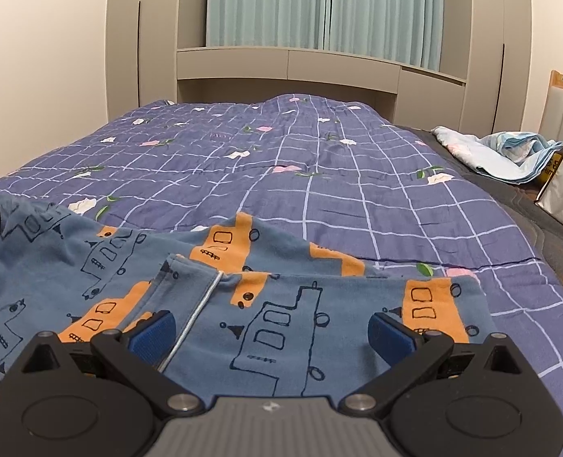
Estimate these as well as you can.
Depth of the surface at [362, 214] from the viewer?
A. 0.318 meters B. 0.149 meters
A
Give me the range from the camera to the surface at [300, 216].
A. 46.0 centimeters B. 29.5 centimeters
B
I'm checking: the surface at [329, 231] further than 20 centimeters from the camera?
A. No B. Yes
B
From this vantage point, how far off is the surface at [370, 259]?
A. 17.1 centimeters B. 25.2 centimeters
B
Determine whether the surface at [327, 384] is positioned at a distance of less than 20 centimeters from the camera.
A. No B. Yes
B
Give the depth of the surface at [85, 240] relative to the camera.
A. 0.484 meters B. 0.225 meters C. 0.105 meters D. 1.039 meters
B
